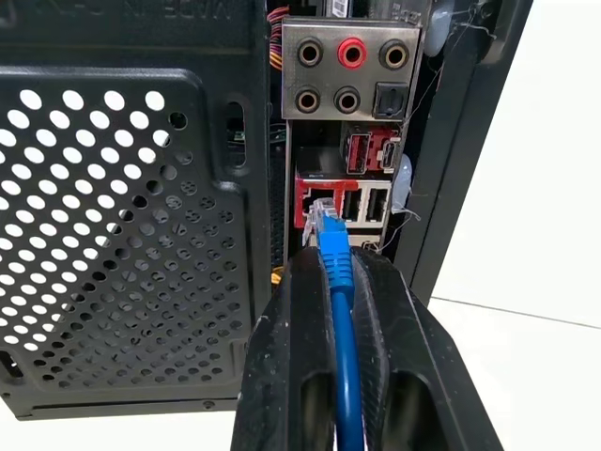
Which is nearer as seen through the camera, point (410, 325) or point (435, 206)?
point (410, 325)

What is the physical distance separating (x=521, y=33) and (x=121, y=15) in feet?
0.34

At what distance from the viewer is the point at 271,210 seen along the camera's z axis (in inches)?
5.10

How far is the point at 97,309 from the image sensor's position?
0.14 m

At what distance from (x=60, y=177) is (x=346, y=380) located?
100 millimetres

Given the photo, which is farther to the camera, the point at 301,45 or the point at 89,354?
the point at 89,354

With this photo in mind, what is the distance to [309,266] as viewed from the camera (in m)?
0.08

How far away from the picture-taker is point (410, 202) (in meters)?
0.13

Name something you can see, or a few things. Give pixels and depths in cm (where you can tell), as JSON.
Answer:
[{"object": "port", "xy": [311, 194], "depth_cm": 12.7}, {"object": "limp blue ethernet cable", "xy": [337, 258]}]

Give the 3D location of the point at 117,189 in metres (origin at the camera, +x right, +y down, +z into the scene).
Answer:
(-0.055, -0.011, 0.115)

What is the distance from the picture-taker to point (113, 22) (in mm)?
89

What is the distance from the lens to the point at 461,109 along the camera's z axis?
0.11m

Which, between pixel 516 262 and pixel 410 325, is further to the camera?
pixel 516 262

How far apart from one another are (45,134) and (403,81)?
0.10 m

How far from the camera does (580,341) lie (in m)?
0.24

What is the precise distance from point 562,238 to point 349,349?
234mm

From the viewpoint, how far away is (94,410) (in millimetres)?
182

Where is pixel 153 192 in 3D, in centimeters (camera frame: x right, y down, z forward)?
(-4.5, -1.1, 11.7)
